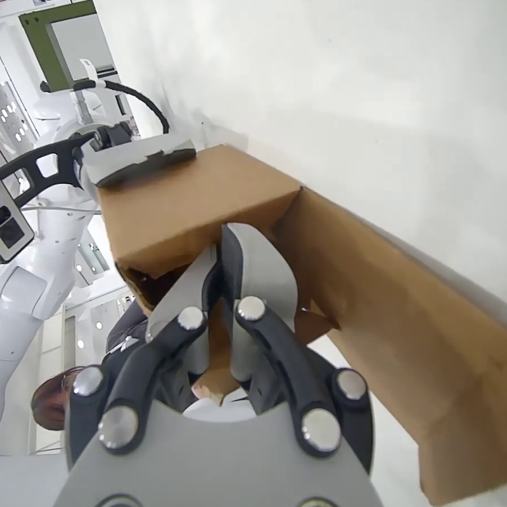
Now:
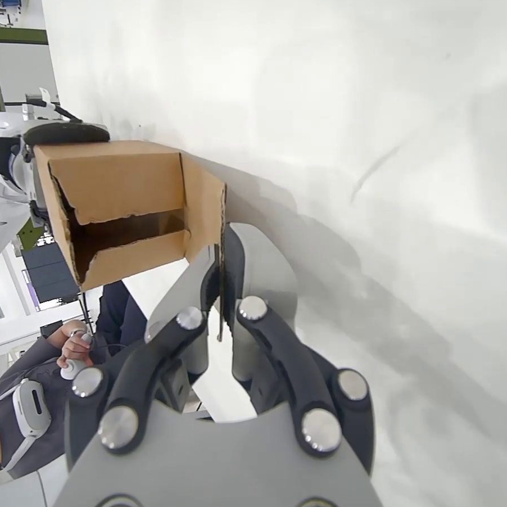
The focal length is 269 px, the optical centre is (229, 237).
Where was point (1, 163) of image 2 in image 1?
[67, 171]
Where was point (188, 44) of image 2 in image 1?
[256, 10]
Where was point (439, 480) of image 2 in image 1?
out of view
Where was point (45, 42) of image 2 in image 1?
[97, 11]
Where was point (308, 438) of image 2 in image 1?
on the gripper
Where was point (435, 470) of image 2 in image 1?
out of view
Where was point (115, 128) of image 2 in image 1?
[175, 116]
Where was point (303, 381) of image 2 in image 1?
on the gripper
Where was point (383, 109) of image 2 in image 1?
out of view
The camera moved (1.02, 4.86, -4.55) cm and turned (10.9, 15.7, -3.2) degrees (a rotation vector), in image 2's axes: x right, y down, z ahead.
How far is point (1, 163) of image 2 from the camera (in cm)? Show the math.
Same point in image 1: (67, 171)
Lens distortion: too large to triangulate
Depth ≈ 26.8 cm
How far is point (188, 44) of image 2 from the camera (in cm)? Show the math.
Same point in image 1: (256, 10)
Lens distortion: too large to triangulate
Depth ≈ 14.8 cm
